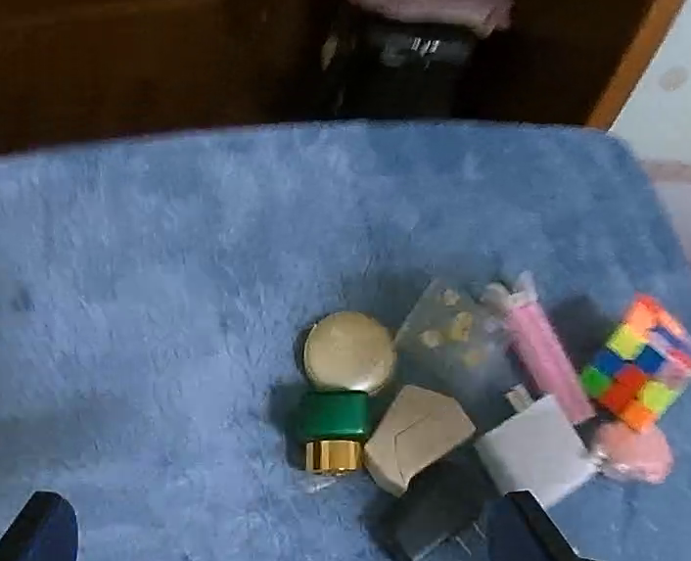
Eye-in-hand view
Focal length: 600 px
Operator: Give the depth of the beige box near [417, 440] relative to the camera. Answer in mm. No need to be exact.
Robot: 319 mm
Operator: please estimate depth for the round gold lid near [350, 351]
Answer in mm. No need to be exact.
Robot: 349 mm
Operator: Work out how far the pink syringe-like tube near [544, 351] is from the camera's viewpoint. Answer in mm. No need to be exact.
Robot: 361 mm
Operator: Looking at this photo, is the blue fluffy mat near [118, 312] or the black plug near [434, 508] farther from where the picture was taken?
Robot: the blue fluffy mat
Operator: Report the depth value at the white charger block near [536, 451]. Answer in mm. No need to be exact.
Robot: 319 mm
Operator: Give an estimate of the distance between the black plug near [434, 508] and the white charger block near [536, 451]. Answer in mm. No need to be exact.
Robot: 68 mm
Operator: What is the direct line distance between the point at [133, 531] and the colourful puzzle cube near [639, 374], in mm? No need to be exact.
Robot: 307 mm
